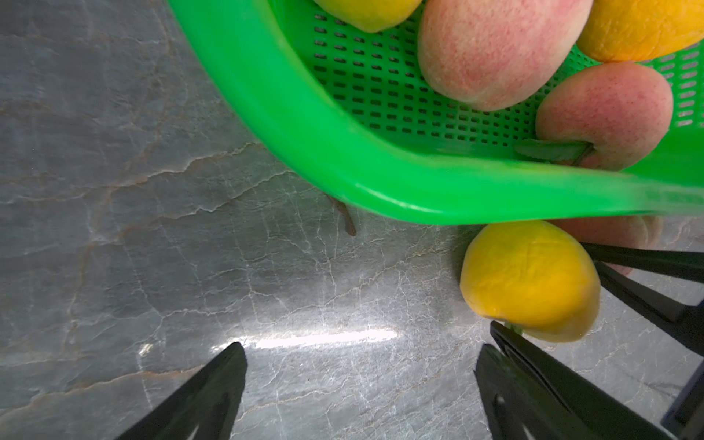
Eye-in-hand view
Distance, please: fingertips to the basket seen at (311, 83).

Roughly 89 mm

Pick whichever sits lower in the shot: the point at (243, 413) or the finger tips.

The point at (243, 413)

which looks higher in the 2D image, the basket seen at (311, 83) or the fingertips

The basket seen at (311, 83)

